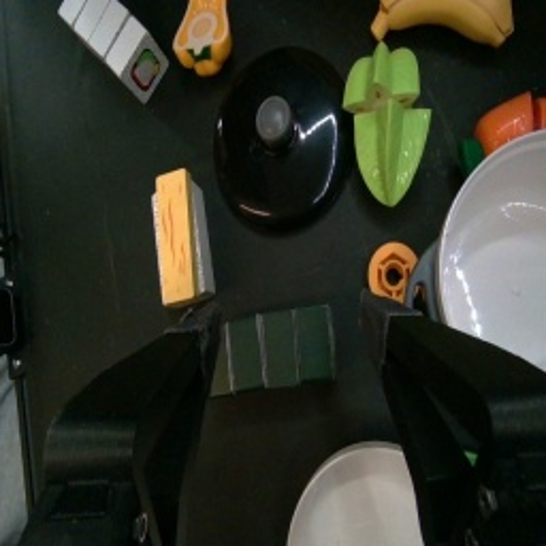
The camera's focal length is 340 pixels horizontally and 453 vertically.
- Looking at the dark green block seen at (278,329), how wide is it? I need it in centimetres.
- Somewhere near 2.0 centimetres.
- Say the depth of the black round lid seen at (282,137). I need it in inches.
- Roughly 9.8 inches from the viewpoint.
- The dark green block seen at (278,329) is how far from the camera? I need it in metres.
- Maybe 0.224 metres.
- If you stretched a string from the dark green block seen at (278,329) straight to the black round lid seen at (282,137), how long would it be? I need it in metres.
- My estimate is 0.107 metres.
